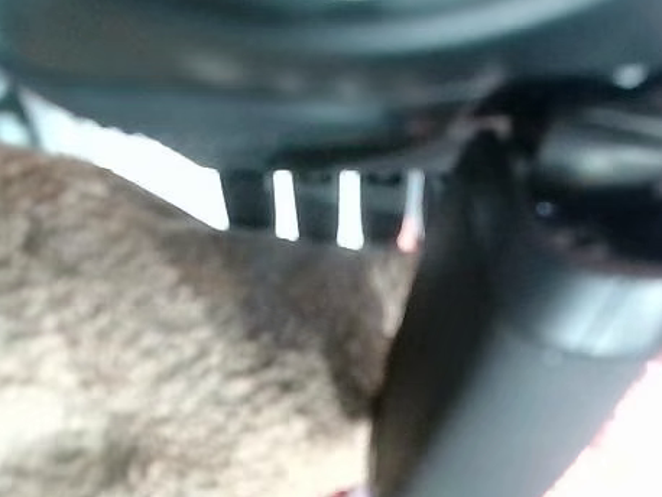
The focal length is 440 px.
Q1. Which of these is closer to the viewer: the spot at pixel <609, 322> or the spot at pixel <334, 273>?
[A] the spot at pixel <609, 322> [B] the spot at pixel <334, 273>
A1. A

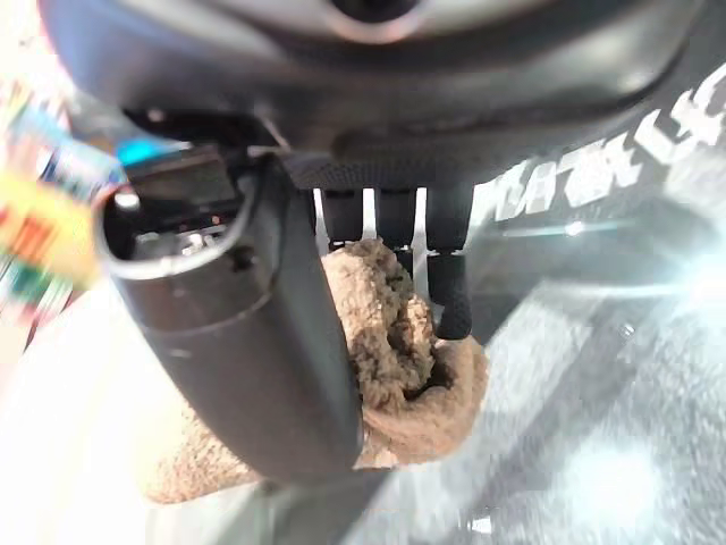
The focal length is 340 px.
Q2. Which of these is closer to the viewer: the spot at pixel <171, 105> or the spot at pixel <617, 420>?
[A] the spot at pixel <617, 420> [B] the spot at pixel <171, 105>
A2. B

